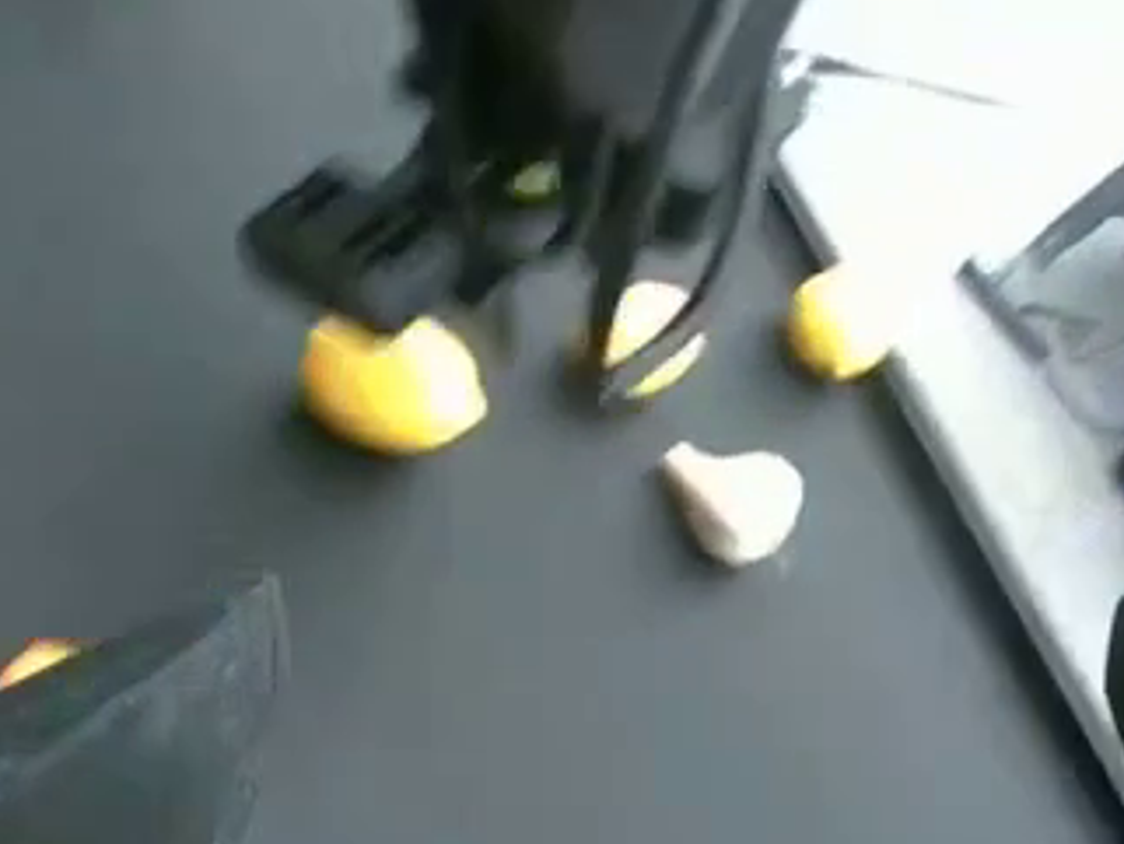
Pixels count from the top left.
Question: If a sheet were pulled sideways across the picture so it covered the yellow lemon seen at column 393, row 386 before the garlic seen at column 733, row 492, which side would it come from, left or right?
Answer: Left

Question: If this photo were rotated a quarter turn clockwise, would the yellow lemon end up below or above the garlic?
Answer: Above

